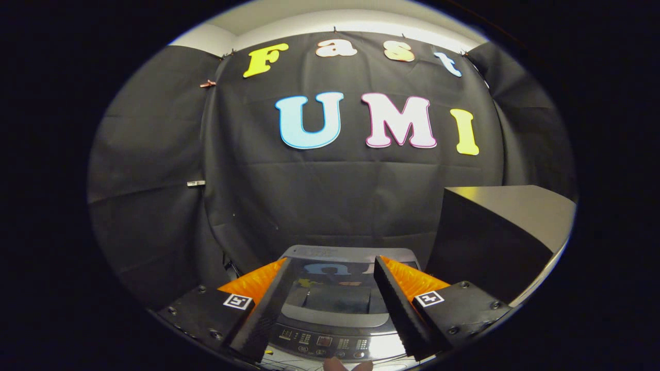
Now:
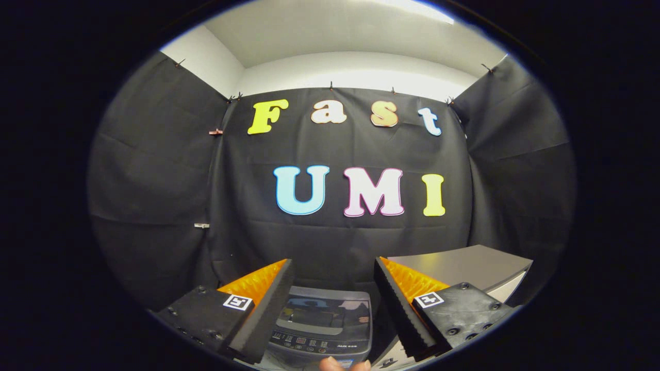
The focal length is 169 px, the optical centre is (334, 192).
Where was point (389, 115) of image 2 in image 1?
[404, 52]
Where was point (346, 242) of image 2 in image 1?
[371, 183]
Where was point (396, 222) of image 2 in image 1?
[429, 157]
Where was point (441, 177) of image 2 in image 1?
[470, 114]
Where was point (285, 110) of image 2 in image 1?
[285, 51]
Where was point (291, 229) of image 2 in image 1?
[302, 168]
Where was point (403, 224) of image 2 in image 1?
[437, 160]
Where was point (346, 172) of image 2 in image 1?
[364, 97]
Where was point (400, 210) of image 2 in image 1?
[432, 142]
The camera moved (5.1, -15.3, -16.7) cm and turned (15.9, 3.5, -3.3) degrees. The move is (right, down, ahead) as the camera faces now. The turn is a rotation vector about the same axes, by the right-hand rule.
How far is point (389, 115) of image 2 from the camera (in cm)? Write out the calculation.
Match in image 1: (404, 52)
Lens distortion: too large to triangulate
Depth ≈ 103.4 cm
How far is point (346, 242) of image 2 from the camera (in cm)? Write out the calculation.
Match in image 1: (371, 183)
Lens distortion: too large to triangulate
Depth ≈ 89.1 cm
